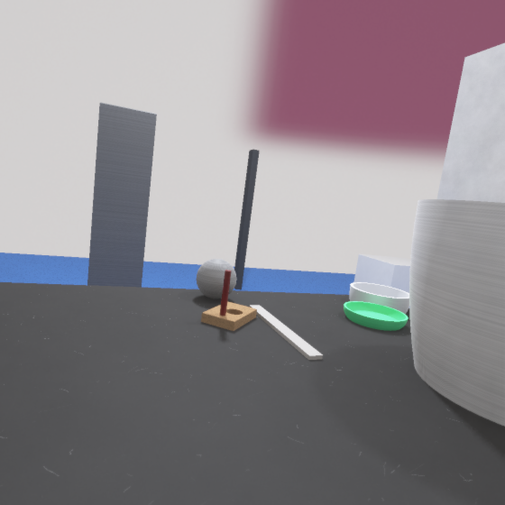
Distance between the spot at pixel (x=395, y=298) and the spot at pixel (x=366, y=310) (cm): 5.5
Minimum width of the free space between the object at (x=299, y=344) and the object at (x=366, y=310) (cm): 12.9
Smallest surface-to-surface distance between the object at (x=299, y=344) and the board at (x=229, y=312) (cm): 0.6
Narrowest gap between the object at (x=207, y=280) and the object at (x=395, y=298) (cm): 22.9
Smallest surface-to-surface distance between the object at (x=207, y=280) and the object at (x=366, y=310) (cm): 18.2
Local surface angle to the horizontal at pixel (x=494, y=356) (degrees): 79
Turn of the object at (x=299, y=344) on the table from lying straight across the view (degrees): 68
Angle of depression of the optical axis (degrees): 8
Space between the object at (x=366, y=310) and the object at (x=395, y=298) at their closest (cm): 0.5
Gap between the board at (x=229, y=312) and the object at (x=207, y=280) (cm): 3.0
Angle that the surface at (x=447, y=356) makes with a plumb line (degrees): 14
